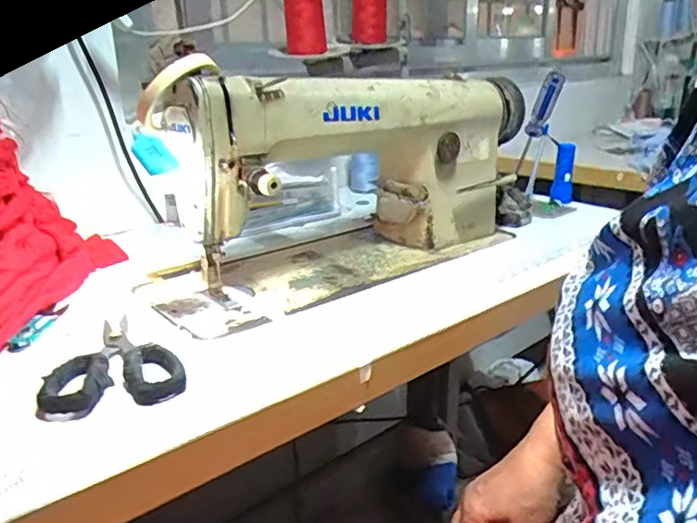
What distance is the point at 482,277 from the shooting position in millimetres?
752

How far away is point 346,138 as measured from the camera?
1.980 ft

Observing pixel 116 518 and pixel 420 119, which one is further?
pixel 420 119

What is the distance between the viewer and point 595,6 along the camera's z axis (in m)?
1.67

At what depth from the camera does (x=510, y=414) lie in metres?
1.47

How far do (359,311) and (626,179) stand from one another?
76.7 centimetres

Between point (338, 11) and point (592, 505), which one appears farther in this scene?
point (338, 11)

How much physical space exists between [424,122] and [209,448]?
444mm

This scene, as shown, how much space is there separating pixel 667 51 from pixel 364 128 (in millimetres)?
1454

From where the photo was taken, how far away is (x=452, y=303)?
0.73m

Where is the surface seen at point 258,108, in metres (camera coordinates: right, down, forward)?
(-0.083, -0.140, 0.525)

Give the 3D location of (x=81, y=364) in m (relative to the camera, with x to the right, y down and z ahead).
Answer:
(-0.207, 0.080, 0.443)

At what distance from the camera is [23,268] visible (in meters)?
0.54

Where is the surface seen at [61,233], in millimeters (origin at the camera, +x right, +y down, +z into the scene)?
(-314, -31, 628)

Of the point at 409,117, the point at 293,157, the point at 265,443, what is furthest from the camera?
the point at 409,117

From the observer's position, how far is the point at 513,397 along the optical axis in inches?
57.69

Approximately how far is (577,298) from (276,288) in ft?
1.22

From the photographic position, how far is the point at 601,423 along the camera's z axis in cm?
24.9

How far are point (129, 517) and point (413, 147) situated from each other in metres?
0.48

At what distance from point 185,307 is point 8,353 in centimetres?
15.6

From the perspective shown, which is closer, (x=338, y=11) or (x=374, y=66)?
(x=374, y=66)

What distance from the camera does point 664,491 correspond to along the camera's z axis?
21.4cm

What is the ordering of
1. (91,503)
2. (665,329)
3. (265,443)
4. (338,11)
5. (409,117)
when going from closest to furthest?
(665,329) → (91,503) → (265,443) → (409,117) → (338,11)
